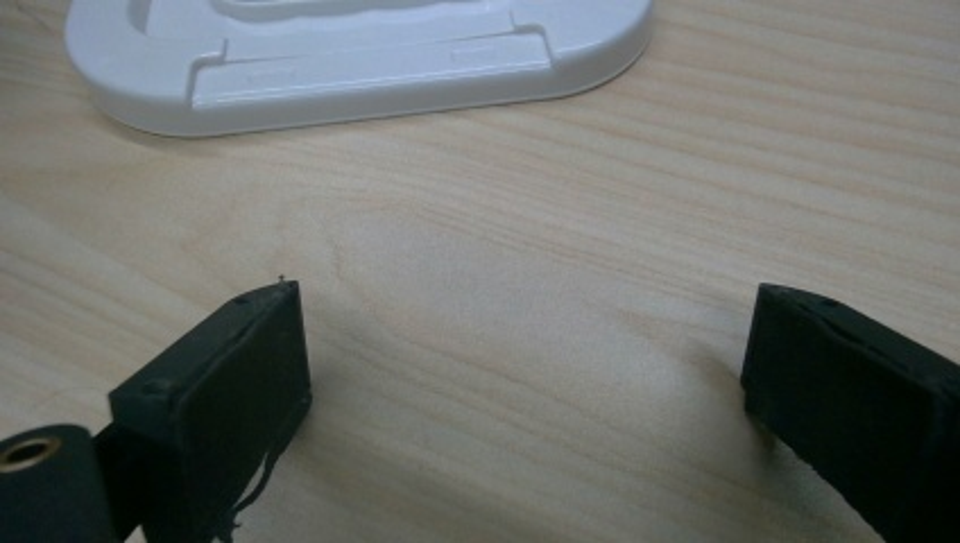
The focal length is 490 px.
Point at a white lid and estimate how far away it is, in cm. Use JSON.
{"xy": [198, 66], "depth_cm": 12.8}
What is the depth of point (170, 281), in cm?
11.0
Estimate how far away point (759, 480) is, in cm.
9.0
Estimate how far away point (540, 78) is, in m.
0.130
